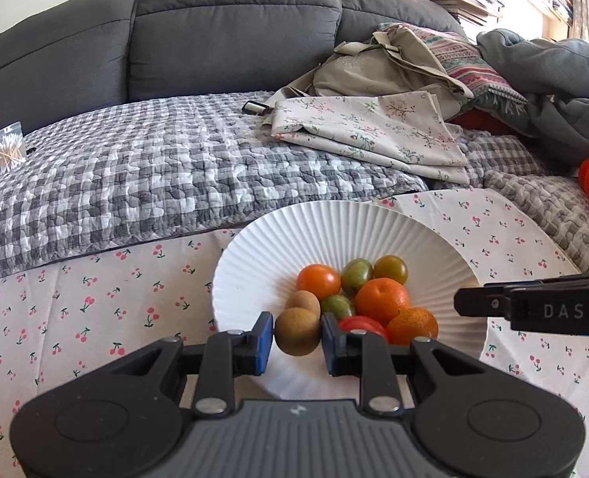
[request] What's the camera depth reading for pixel (x=491, y=156)? A rough figure will do.
[reply] 45cm
[request] distance camera pixel (x=154, y=109)
A rough figure will do.
[reply] 56cm
[request] In terms of distance from the camera, by what margin does pixel (x=392, y=13) exceed pixel (x=525, y=138)? A rough figure will do.
[reply] 18cm
[request] Pixel (x=263, y=175) is how far from pixel (x=154, y=109)? A rough figure will do.
[reply] 42cm
[request] Of the two, pixel (x=206, y=71) and pixel (x=192, y=127), which is closest to the camera?
[reply] Pixel (x=192, y=127)
[request] What's the camera's distance to pixel (x=263, y=175)? A rough figure will do.
[reply] 34cm
[request] Pixel (x=192, y=127) and pixel (x=392, y=13): distance? A rough figure will do.
[reply] 80cm
